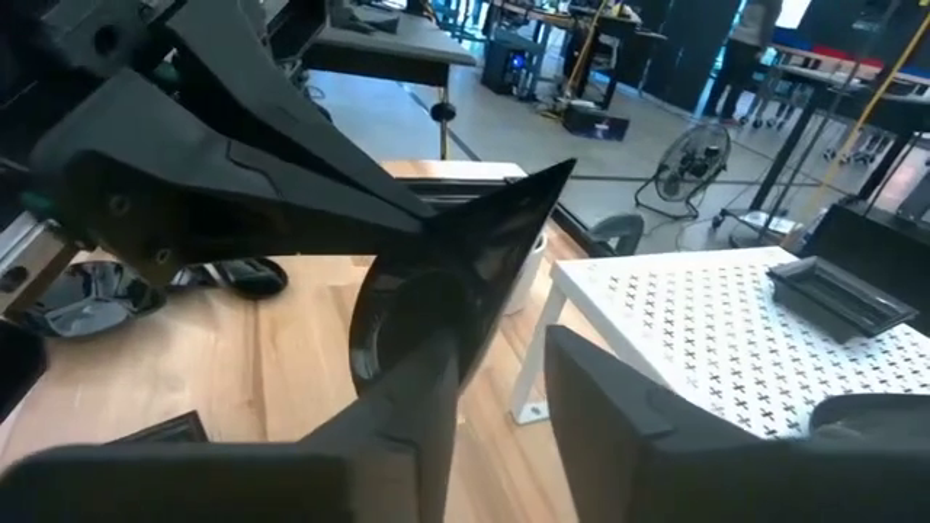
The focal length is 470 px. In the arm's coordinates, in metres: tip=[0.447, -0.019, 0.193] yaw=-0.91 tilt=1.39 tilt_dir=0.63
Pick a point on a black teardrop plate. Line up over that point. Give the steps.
Black teardrop plate: at (438, 285)
Where the gripper would land: below the picture
Offset right in the picture ≈ -0.018 m
Offset up in the picture ≈ 0.016 m
Picture right, in the arm's axes = (cos(yaw), sin(yaw)) = (cos(-0.91), sin(-0.91)) = (0.614, -0.790)
Picture up, in the arm's axes = (-sin(yaw), cos(yaw)) = (0.790, 0.614)
Move = offset right * picture right + offset up * picture up = -0.018 * (0.614, -0.790) + 0.016 * (0.790, 0.614) = (0.002, 0.024) m
Target = tip + move = (0.447, -0.019) + (0.002, 0.024) = (0.449, 0.005) m
Length of the move = sqrt(0.002^2 + 0.024^2) = 0.024 m
Lined up before moving (within 0.02 m)? 0.024 >= 0.02, so no
